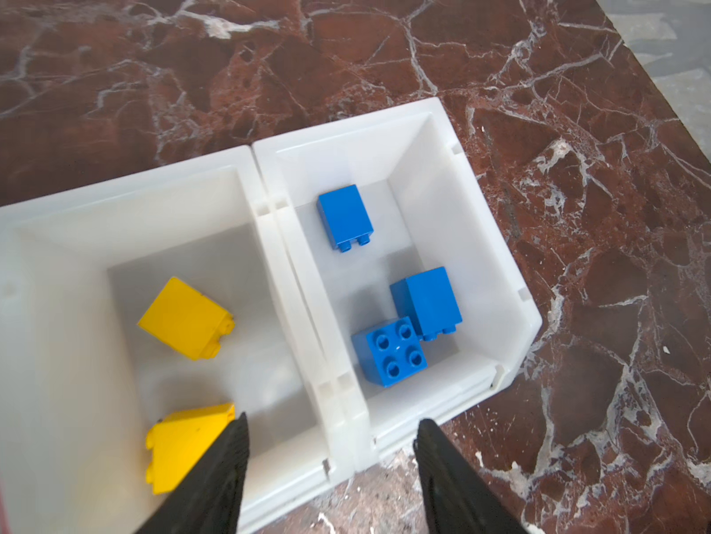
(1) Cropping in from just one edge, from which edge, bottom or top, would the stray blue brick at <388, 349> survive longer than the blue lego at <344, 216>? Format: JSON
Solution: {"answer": "top"}
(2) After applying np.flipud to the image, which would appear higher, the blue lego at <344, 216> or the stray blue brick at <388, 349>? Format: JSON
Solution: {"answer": "the stray blue brick"}
